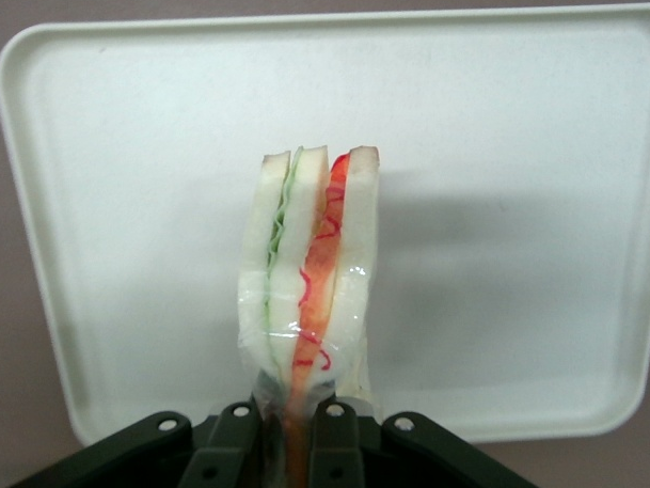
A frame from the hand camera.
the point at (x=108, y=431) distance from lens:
28.2 cm
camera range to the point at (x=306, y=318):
12.8 cm
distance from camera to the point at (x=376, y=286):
26.1 cm
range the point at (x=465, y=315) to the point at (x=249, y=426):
19.2 cm
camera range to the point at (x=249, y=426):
11.1 cm
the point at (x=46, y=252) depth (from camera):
25.3 cm
